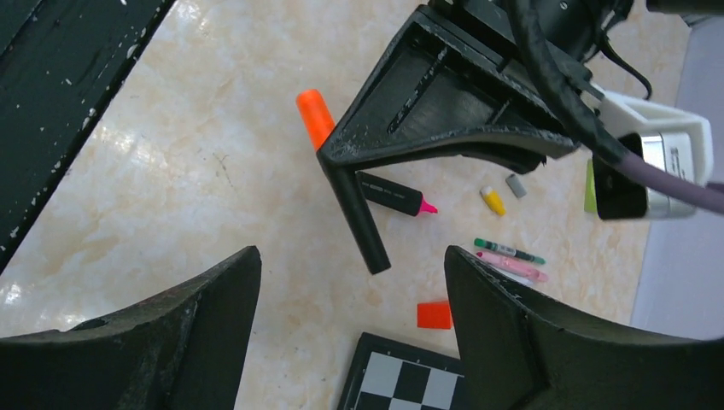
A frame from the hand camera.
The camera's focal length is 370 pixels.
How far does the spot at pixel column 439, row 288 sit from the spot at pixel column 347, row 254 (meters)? 0.117 meters.
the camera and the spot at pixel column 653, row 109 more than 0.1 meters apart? Yes.
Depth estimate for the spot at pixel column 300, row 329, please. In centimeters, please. 33.7 centimeters.
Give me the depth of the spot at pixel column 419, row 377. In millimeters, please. 364 millimeters.
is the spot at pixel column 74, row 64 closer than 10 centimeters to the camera No.
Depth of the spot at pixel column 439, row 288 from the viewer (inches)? 16.0 inches.
